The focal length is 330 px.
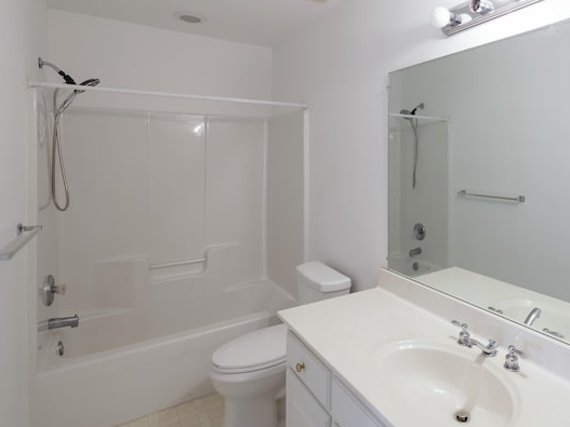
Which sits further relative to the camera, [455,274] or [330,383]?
[455,274]

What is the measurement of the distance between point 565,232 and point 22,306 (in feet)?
7.32

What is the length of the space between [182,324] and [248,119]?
1743mm

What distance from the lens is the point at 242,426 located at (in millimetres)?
1763

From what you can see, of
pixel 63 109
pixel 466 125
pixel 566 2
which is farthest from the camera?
pixel 63 109

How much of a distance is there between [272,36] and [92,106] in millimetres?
1393

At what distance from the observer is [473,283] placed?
4.23 feet

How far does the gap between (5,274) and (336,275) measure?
153 centimetres

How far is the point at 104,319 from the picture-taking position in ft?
7.78

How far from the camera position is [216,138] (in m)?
2.68

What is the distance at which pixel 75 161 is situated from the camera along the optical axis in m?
2.24

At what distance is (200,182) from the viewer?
2.66 metres

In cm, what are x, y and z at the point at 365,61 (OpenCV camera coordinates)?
(43, -81, 171)

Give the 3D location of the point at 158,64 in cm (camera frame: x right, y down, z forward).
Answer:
(-93, -111, 239)

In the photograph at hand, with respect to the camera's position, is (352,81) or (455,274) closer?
(455,274)

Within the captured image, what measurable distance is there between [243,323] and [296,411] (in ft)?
3.45

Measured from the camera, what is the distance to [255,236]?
2.91 meters

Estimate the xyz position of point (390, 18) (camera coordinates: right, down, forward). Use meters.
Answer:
(0.51, -0.94, 1.53)

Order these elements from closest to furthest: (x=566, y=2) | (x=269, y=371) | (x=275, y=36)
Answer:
(x=566, y=2), (x=269, y=371), (x=275, y=36)

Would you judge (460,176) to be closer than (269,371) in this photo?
Yes

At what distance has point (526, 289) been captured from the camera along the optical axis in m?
1.13

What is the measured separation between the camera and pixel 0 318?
133 cm

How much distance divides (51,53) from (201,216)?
1.47 m
